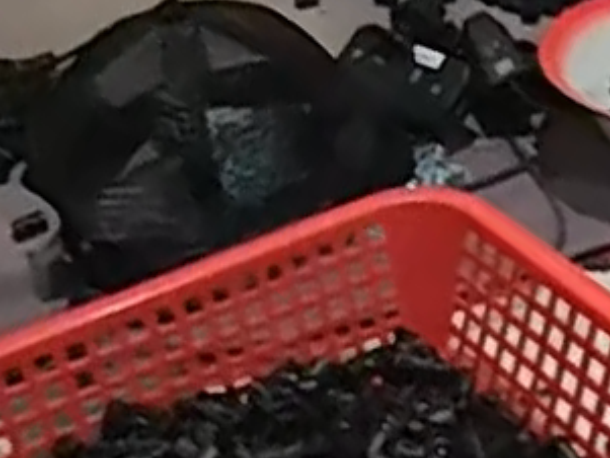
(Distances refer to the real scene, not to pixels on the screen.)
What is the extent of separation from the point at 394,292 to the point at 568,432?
109 mm

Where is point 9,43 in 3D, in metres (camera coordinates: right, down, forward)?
(-0.215, -0.135, 0.910)

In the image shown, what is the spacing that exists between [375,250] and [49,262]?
19.3 centimetres

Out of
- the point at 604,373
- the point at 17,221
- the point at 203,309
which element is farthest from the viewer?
the point at 17,221

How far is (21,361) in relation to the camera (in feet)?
1.655

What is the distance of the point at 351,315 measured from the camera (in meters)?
0.573

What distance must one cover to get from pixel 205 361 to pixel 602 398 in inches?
6.76

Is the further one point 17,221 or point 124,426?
point 17,221

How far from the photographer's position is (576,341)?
0.500 metres

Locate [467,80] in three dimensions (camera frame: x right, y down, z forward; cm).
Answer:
(9.9, -9.1, 74.6)

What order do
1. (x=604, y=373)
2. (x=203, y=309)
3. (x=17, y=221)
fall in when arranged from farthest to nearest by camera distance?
(x=17, y=221)
(x=203, y=309)
(x=604, y=373)

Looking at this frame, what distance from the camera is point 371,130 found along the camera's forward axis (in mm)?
690

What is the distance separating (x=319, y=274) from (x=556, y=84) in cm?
24.3

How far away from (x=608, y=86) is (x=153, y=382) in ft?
1.224

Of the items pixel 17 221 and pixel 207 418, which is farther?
pixel 17 221

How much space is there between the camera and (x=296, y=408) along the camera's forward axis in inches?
20.64

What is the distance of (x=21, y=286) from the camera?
0.663 m

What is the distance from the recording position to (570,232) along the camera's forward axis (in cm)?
66.3

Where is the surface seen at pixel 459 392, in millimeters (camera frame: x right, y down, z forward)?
(68, 72, 543)

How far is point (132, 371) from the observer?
1.743 ft

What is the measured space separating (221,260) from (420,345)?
0.346ft

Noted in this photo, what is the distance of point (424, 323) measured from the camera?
577mm
